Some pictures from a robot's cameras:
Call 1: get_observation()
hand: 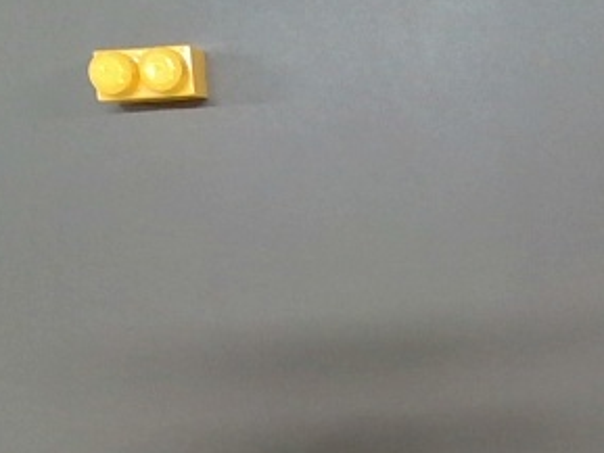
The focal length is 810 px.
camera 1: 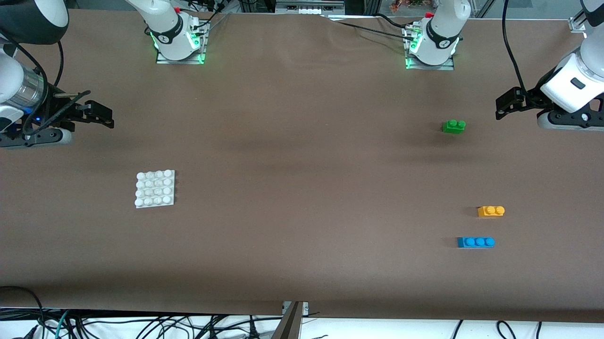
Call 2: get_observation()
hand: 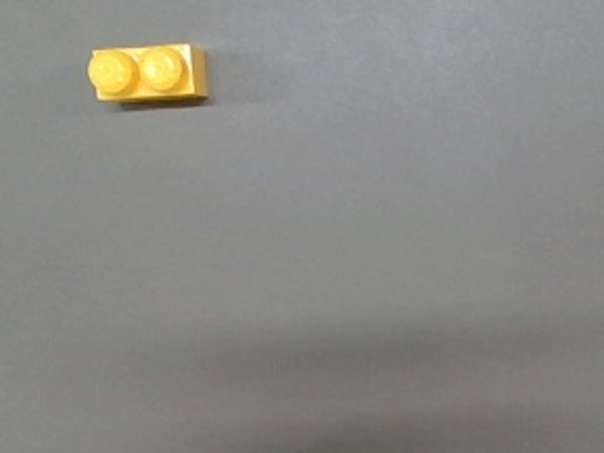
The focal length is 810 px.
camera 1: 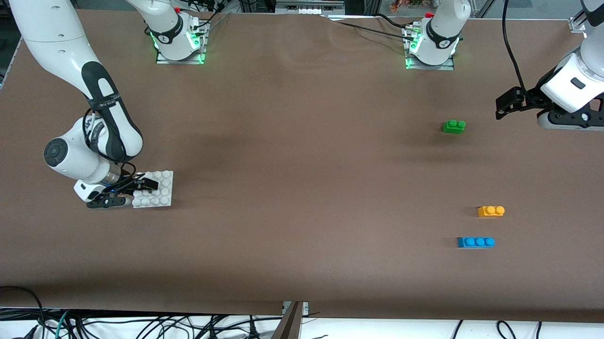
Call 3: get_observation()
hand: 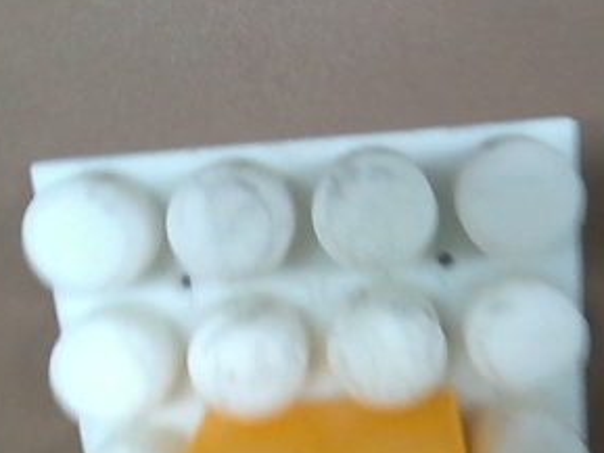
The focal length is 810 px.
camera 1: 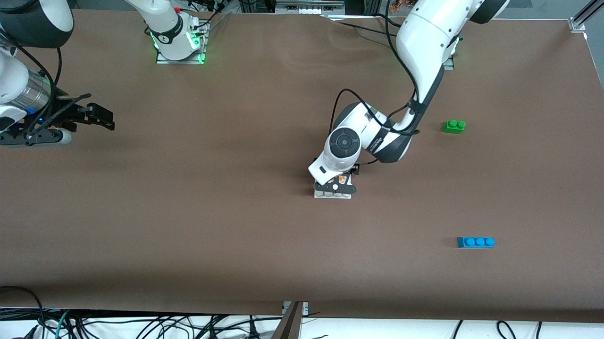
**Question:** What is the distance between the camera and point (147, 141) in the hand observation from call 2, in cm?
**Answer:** 57.1 centimetres.

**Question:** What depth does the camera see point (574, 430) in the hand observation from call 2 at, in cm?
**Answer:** Somewhere near 55.3 centimetres.

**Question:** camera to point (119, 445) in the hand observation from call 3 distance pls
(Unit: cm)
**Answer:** Roughly 20.1 centimetres from the viewpoint.

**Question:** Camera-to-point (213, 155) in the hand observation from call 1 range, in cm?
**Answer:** Its depth is about 56.6 centimetres.

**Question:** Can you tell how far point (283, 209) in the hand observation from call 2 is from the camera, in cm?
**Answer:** 56.4 centimetres or so.

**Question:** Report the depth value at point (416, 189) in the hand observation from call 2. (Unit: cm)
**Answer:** Point (416, 189) in the hand observation from call 2 sits about 55.1 centimetres away.

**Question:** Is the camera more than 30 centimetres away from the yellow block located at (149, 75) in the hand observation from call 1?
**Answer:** Yes

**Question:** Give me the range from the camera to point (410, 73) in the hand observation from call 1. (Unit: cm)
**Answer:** The depth is 54.5 centimetres.

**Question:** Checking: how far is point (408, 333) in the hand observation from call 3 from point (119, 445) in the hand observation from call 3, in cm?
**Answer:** They're about 7.7 centimetres apart.

